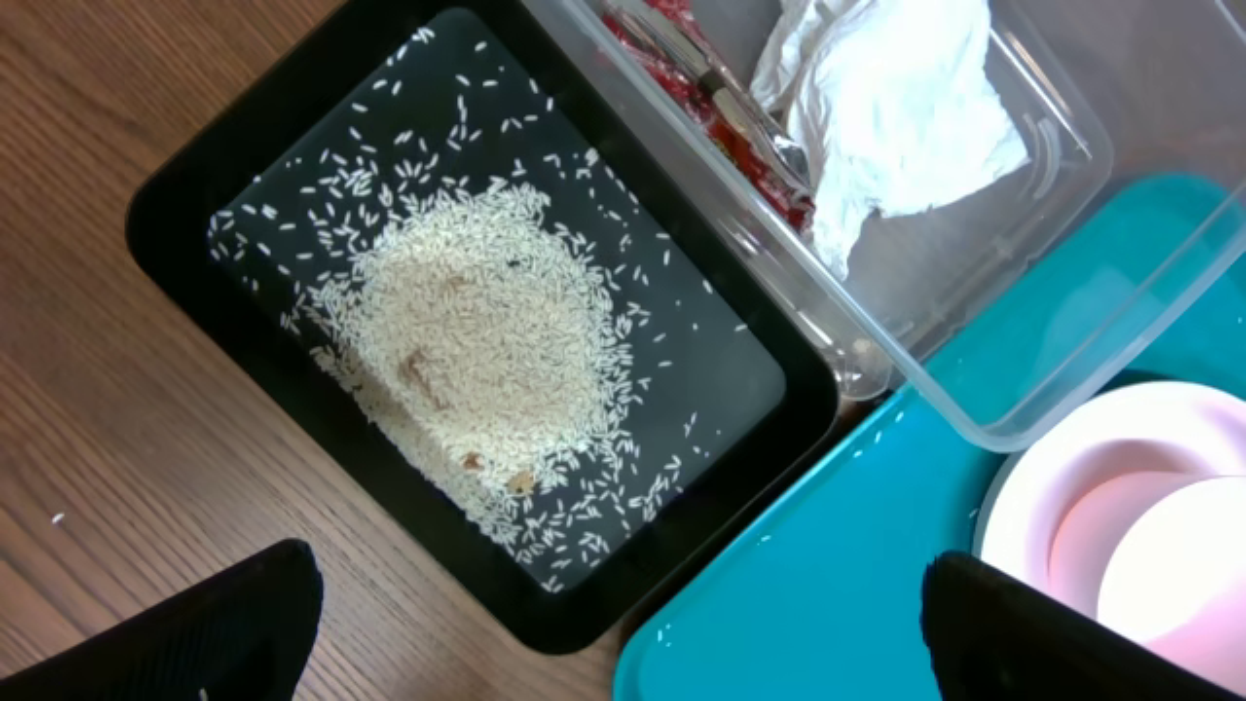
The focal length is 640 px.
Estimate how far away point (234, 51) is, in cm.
28.7
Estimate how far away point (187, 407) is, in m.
0.303
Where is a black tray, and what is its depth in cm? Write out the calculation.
Pixel: (201, 184)
Edges: (274, 70), (704, 553)
Size in the image = √((704 − 274)² + (553 − 70)²) = 647 px
Real size ≈ 28.4 cm
Distance = focal length × real size / size in the image = 640 × 28.4 / 647 = 28.1 cm
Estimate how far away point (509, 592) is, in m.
0.311
